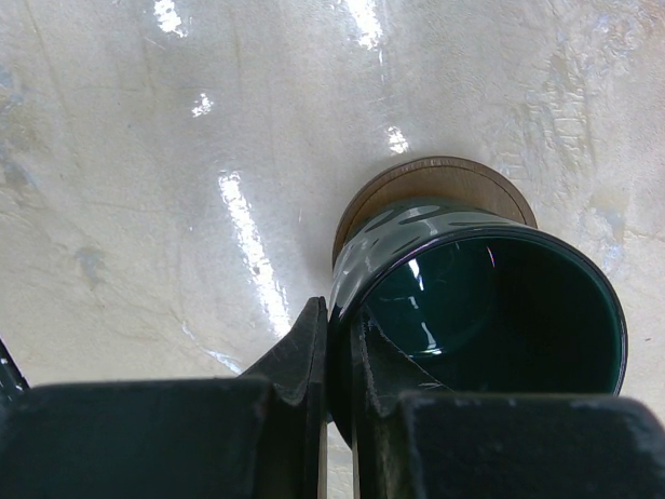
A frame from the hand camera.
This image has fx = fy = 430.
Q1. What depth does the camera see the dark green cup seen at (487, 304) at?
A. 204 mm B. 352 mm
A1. A

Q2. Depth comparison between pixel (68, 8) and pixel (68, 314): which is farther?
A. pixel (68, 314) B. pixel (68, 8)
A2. A

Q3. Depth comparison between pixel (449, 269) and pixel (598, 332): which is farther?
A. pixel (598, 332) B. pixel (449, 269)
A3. B

